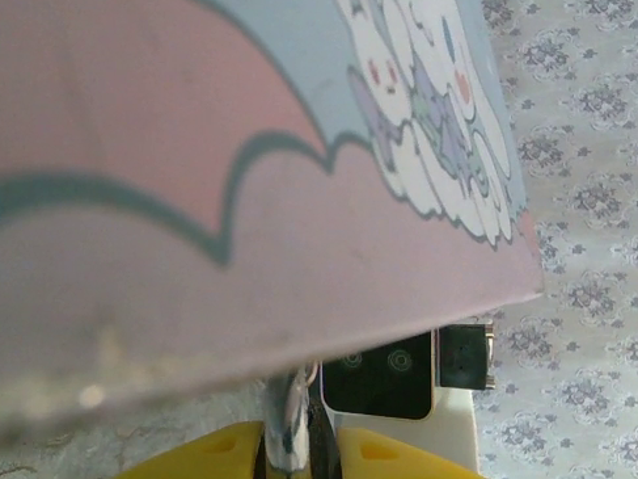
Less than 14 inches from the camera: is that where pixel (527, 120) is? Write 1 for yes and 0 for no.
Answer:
0
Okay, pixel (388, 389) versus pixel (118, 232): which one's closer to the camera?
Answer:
pixel (118, 232)
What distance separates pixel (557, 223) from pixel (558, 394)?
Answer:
7.6 inches
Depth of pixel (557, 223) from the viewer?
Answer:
23.8 inches
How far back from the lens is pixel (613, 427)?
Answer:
22.5 inches
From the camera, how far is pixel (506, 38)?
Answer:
25.0 inches
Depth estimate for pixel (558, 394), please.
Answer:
23.1 inches
